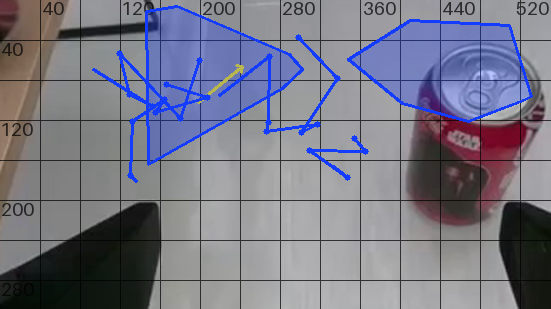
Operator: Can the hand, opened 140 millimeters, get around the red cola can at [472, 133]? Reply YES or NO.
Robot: YES
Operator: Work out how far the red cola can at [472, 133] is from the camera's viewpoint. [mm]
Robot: 275 millimeters
